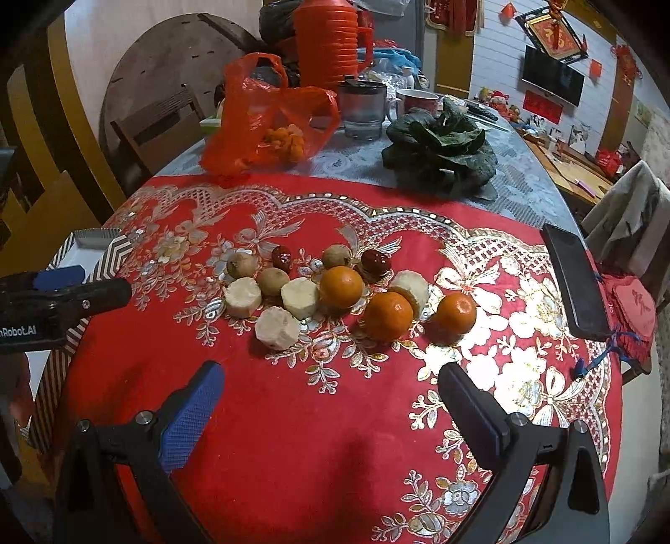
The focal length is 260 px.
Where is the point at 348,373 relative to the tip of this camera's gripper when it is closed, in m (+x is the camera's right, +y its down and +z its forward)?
(0.012, 0.025, 0.047)

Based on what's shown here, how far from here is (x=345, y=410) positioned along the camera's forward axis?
161 mm

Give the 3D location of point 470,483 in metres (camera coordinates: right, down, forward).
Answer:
(0.096, 0.134, 0.117)

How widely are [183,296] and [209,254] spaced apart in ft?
0.19

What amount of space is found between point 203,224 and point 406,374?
0.29 meters

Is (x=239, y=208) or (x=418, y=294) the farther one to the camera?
(x=239, y=208)

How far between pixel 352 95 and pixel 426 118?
0.460ft

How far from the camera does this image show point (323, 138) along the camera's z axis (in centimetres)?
32.8

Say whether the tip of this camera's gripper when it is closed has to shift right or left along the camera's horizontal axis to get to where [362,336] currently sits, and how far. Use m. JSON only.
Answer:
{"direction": "right", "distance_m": 0.023}

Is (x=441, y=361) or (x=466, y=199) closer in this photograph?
(x=441, y=361)

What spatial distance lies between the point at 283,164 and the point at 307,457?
387 mm

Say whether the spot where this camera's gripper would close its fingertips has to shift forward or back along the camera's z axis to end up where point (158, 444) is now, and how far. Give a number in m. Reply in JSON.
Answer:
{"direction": "back", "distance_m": 0.075}

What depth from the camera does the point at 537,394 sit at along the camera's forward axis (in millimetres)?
145

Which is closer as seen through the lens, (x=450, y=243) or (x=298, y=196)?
(x=450, y=243)

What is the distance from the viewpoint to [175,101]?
0.67 m

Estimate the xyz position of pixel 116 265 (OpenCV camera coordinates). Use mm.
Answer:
(-286, -30, 254)

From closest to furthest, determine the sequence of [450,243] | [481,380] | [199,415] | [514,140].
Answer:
[199,415] → [481,380] → [450,243] → [514,140]

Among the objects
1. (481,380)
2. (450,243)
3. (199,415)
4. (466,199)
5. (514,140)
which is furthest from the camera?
(514,140)

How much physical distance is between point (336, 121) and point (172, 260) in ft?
0.90

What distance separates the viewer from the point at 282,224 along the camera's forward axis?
277 millimetres

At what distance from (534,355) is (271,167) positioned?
41.7cm

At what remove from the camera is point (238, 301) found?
0.655 feet

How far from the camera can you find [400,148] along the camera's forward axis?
0.33m

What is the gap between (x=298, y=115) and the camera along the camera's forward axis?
36.1 cm

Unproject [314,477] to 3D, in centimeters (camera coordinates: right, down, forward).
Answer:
(-1.0, 12.3, 13.4)

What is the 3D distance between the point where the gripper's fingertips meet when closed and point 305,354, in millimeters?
63

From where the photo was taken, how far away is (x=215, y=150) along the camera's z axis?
13.00 inches
